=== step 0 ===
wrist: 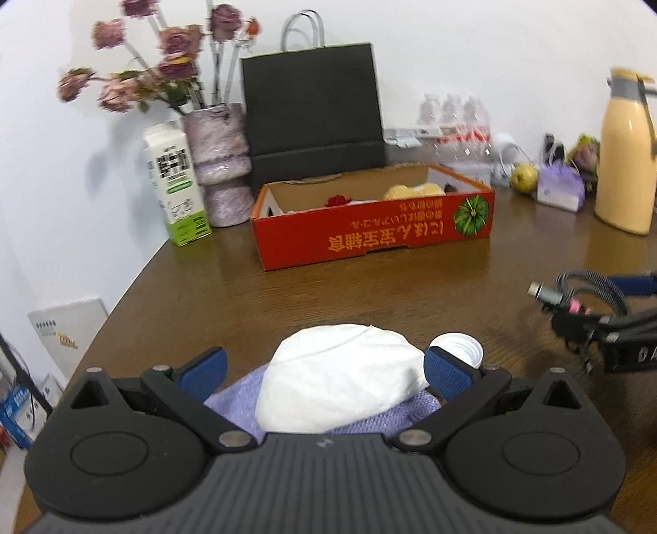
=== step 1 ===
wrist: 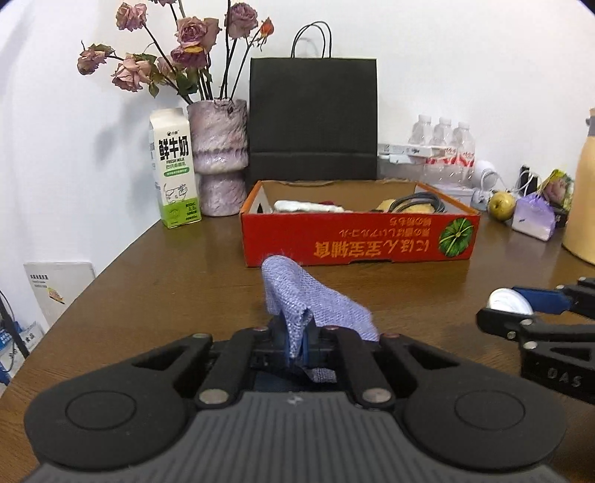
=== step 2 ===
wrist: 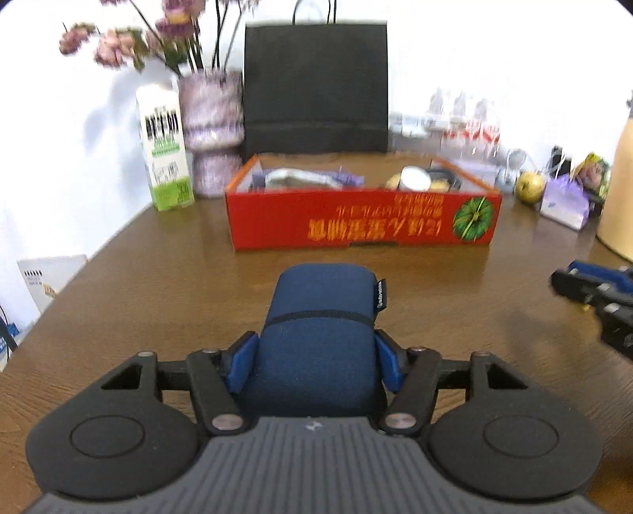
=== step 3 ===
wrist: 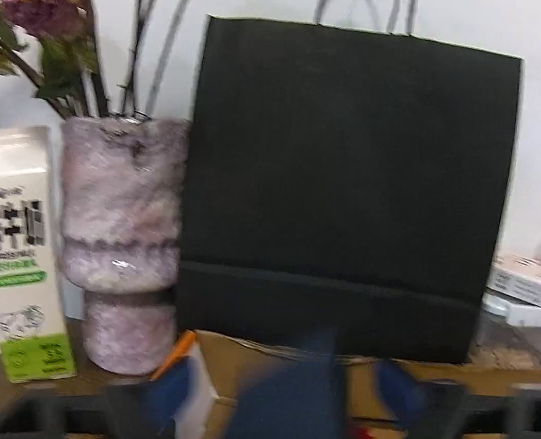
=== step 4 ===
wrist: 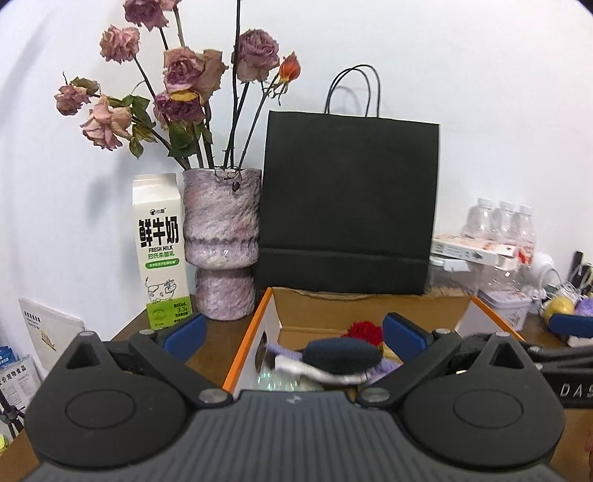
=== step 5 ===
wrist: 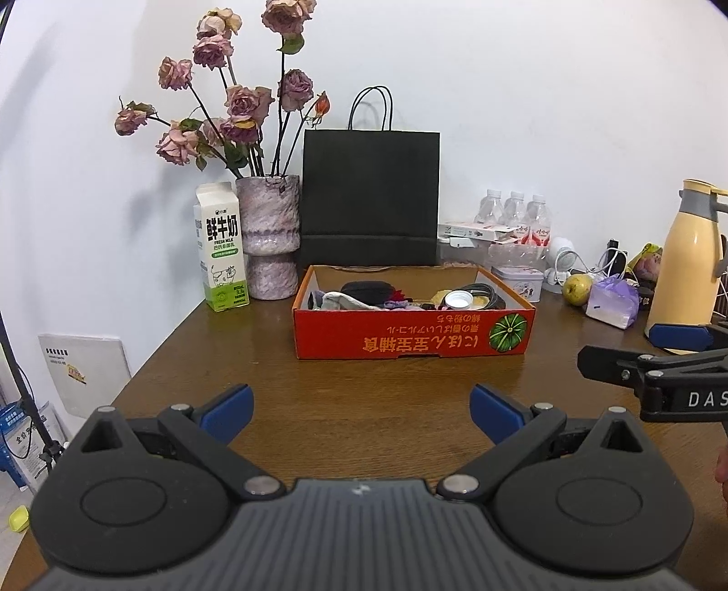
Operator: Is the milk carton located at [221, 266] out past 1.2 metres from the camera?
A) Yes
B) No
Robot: B
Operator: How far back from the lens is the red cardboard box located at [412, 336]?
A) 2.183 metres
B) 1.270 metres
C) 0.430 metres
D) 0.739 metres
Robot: C
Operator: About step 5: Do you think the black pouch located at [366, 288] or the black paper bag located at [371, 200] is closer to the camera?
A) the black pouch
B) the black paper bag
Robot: A
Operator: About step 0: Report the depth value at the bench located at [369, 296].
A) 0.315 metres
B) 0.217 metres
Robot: A
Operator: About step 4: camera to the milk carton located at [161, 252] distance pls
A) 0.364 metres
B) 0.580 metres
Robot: A
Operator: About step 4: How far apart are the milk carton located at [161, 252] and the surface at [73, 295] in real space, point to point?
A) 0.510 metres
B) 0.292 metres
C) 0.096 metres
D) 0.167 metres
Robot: A
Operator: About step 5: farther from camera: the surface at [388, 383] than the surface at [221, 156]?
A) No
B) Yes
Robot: A
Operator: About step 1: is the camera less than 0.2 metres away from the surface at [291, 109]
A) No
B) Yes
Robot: A
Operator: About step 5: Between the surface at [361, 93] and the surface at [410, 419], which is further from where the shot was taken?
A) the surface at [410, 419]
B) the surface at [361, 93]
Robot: B
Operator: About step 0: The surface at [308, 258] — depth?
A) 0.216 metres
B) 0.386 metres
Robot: B
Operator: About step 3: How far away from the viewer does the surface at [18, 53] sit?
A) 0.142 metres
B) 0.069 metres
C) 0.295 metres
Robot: C
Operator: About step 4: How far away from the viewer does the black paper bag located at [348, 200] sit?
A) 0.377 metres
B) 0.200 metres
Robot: A
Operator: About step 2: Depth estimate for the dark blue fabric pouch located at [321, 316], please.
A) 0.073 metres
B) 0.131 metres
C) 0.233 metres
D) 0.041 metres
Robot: B
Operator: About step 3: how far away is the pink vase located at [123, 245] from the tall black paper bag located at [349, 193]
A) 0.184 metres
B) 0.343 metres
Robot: A
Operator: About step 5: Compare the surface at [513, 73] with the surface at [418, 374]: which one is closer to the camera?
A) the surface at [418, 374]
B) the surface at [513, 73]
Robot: A
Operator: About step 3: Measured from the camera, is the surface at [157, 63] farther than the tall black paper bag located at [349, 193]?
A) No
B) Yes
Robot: B
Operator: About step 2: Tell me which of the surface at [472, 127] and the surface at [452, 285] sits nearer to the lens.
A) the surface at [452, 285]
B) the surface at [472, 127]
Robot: A
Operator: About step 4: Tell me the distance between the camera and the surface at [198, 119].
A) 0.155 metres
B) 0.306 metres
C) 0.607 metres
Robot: B
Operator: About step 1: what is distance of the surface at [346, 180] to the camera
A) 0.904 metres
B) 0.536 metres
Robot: B
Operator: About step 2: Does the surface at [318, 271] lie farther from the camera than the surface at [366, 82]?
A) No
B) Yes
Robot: A
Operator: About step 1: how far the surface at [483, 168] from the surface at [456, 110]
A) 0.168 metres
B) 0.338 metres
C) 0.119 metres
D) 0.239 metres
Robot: A
